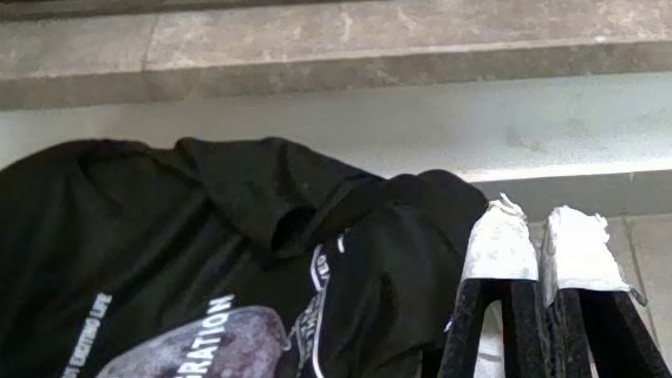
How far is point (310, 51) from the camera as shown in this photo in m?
0.75

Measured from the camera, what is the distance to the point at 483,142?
84.5 cm

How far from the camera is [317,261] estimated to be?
45.5cm

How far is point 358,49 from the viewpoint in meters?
0.74

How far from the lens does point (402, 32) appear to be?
0.75 metres

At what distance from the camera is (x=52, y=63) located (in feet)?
2.60

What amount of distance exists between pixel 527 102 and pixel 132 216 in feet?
1.41

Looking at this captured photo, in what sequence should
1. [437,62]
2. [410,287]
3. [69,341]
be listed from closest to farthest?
1. [410,287]
2. [69,341]
3. [437,62]

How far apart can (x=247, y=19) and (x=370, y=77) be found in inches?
5.39

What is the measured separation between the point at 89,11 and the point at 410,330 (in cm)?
59.1

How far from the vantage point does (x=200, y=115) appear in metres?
0.84

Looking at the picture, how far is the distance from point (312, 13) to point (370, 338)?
1.588 feet

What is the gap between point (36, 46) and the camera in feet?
2.66

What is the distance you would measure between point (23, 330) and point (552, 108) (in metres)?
0.55

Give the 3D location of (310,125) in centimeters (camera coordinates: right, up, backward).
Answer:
(-2.3, 6.6, -84.2)

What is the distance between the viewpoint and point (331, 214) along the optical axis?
19.01 inches

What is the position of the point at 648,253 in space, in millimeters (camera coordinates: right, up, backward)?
(370, -75, -852)

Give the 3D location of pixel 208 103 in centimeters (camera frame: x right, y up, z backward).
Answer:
(-12.3, 8.4, -81.9)

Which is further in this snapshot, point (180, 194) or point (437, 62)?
point (437, 62)

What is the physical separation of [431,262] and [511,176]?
20.08 inches

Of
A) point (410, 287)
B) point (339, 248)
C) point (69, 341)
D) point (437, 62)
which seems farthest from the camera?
point (437, 62)

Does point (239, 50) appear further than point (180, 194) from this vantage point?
Yes

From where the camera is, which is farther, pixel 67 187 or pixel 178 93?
pixel 178 93
